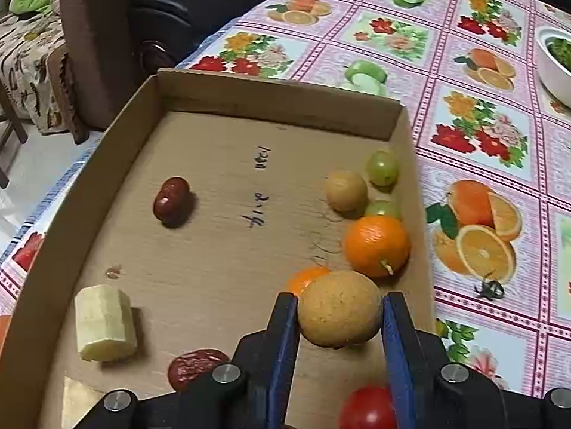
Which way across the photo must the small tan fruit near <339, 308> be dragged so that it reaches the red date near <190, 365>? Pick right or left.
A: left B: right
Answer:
A
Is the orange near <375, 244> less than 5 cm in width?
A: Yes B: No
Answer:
A
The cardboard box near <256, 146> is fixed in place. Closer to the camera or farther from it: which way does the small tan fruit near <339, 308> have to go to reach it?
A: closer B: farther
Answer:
B
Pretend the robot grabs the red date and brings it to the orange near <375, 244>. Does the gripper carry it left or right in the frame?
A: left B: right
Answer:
B
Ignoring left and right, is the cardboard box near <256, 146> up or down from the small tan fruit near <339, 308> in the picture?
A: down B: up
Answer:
B
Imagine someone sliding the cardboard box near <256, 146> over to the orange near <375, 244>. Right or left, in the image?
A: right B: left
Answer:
A
